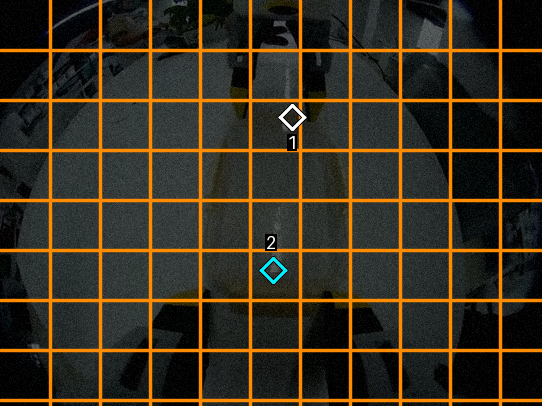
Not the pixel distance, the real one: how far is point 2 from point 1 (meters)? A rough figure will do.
approximately 0.17m
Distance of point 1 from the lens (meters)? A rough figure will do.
approximately 0.20m
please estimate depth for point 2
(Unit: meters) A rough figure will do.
approximately 0.13m
